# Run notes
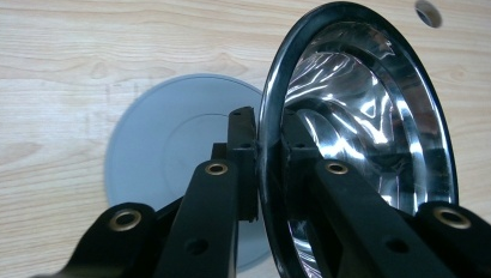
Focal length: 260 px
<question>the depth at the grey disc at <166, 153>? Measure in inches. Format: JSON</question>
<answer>{"estimate_in": 7.7}</answer>
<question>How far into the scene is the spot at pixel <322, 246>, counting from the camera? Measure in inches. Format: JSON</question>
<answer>{"estimate_in": 2.8}</answer>
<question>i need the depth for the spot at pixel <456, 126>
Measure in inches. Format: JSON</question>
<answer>{"estimate_in": 12.5}</answer>
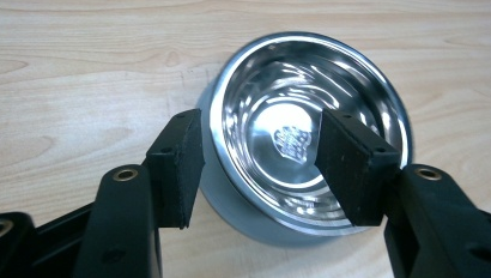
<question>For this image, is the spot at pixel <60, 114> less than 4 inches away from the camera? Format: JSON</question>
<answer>{"estimate": false}</answer>
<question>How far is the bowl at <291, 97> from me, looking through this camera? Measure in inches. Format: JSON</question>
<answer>{"estimate_in": 8.3}</answer>
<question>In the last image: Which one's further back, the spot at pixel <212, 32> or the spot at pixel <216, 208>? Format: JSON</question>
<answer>{"estimate": "spot at pixel <212, 32>"}</answer>
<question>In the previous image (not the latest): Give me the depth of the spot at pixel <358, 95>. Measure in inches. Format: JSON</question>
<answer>{"estimate_in": 6.1}</answer>
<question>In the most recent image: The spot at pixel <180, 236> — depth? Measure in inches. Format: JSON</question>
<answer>{"estimate_in": 6.8}</answer>
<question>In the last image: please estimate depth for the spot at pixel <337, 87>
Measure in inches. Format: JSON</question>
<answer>{"estimate_in": 7.9}</answer>
